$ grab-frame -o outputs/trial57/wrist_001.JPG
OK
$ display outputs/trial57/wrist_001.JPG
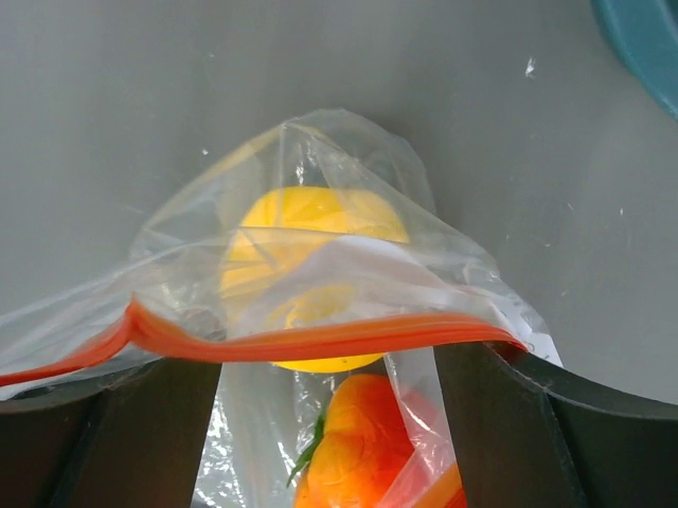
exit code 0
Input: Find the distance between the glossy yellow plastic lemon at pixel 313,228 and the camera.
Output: 0.175 meters.
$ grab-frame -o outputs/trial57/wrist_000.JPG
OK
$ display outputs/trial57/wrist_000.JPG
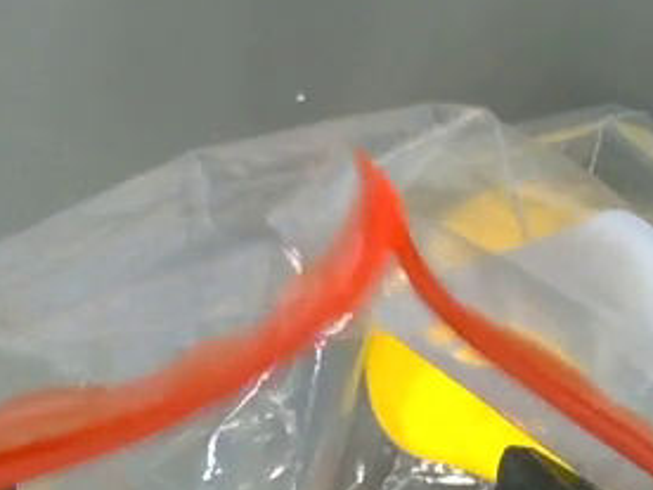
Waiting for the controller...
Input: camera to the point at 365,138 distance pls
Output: 0.277 meters.
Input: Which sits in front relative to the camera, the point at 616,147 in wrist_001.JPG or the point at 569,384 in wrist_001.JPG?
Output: The point at 569,384 in wrist_001.JPG.
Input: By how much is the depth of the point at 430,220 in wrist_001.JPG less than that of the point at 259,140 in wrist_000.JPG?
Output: 0.088 meters.
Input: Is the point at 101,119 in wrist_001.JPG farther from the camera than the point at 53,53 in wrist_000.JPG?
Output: No.
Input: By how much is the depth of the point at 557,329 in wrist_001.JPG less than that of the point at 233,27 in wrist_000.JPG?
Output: 0.080 meters.
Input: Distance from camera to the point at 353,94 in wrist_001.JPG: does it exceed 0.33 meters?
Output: No.
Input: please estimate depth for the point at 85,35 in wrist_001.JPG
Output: 0.202 meters.
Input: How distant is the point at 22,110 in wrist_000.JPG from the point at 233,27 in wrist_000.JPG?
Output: 0.081 meters.
